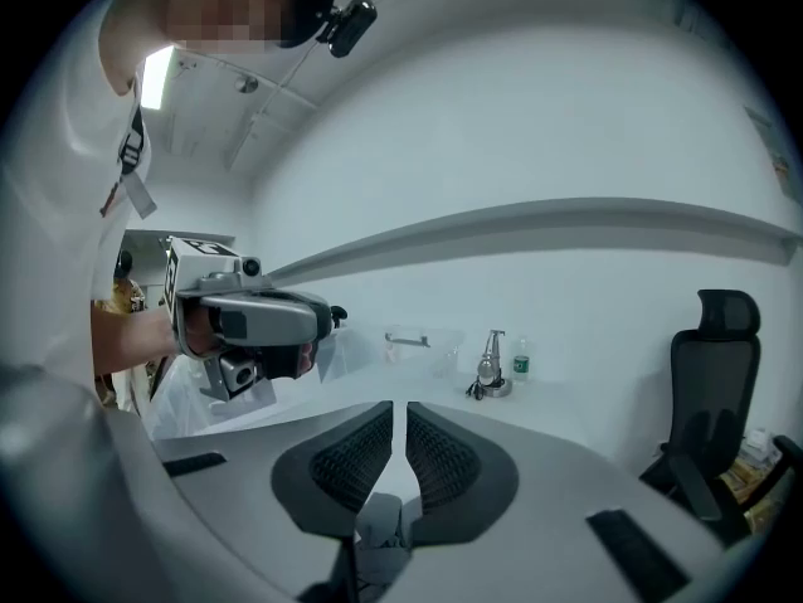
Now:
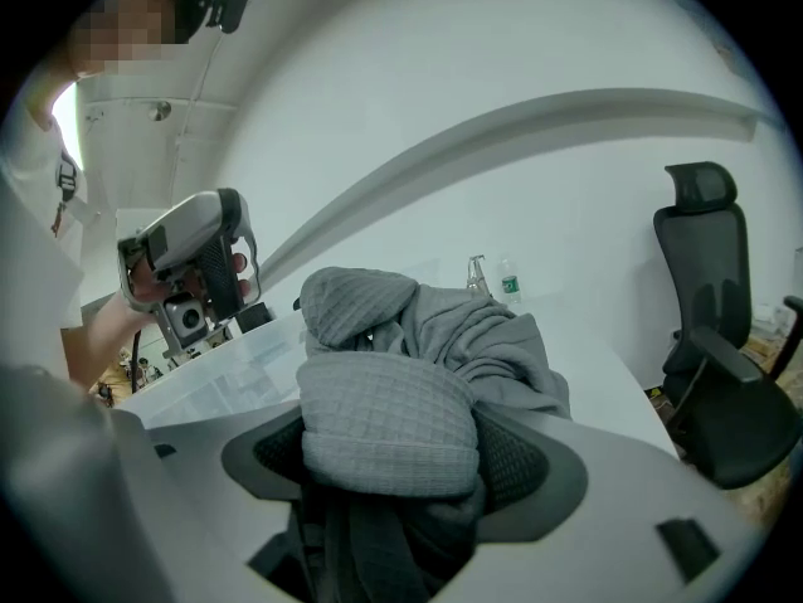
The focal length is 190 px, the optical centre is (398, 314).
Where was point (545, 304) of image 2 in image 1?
[548, 390]
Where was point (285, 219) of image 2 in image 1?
[327, 233]
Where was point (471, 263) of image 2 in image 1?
[491, 337]
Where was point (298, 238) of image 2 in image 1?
[334, 254]
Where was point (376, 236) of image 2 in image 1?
[408, 278]
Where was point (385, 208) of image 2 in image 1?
[424, 255]
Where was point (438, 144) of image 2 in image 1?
[491, 213]
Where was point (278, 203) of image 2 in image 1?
[326, 215]
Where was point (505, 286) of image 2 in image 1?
[516, 365]
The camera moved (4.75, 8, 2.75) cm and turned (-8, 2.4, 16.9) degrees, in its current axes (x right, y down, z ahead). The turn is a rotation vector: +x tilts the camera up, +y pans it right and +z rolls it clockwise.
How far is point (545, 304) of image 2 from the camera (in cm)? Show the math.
In image 1: (548, 390)
Lens distortion: too large to triangulate
Depth: about 65.2 cm
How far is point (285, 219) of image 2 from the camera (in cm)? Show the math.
In image 1: (327, 233)
Lens distortion: too large to triangulate
Depth: about 106.6 cm
